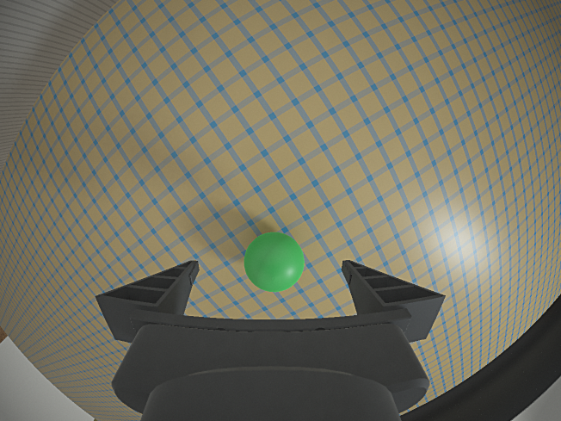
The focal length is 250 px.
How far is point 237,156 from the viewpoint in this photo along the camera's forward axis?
17.1 centimetres

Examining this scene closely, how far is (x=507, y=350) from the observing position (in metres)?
0.306

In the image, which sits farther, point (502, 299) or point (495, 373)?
point (495, 373)

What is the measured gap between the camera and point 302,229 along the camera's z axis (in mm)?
188

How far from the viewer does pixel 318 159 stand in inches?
6.76

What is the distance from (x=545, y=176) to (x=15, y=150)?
24.64 inches

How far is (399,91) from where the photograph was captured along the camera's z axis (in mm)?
155

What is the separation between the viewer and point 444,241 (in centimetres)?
19.4

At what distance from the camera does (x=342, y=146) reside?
0.554 feet

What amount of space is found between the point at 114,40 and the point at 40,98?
108mm

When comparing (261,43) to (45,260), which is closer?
(261,43)

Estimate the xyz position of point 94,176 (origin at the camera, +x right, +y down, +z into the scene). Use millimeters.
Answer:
(-164, -30, 173)

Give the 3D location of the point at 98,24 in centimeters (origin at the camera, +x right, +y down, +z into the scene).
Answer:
(-15.8, -16.3, 12.9)

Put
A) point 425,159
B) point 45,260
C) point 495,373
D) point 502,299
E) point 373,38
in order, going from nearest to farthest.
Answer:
point 373,38 → point 425,159 → point 45,260 → point 502,299 → point 495,373

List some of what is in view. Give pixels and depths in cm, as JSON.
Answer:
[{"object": "ball", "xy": [274, 262], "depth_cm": 15.1}]

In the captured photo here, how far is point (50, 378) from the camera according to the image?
1.047 feet

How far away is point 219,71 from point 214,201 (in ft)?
0.313

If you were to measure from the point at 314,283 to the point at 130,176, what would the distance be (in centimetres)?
17.8
